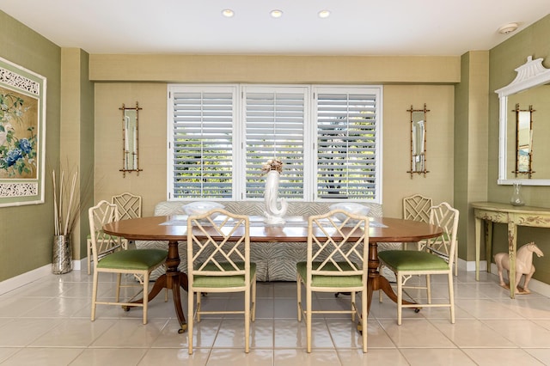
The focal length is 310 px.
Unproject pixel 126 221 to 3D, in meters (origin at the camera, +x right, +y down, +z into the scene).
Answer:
(-1.35, 0.35, 2.85)

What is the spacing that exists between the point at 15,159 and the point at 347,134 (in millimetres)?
3882

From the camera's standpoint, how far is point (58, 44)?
12.8ft

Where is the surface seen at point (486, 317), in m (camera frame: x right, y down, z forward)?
(1.76, 1.11, 2.60)

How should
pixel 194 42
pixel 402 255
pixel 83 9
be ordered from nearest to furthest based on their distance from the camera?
1. pixel 402 255
2. pixel 83 9
3. pixel 194 42

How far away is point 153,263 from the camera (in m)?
2.53

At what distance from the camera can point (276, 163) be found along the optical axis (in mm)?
2770

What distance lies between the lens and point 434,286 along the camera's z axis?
3359 millimetres

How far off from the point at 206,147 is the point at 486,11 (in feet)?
11.4

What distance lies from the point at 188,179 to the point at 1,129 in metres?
2.00

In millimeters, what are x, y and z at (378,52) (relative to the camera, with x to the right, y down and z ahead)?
(1345, -1691, 4078)

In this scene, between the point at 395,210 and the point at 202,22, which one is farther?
the point at 395,210

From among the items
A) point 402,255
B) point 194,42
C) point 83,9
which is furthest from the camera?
point 194,42

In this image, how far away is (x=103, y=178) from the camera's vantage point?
14.1ft

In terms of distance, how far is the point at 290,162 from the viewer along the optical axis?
4309 mm

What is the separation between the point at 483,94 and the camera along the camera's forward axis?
400cm

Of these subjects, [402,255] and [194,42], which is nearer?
[402,255]

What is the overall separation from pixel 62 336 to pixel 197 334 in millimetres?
961

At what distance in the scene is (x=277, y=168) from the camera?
2.78 m

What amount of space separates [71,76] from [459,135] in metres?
5.09

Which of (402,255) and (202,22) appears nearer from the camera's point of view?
(402,255)

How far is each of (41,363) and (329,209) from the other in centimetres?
303

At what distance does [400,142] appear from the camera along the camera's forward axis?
432 centimetres
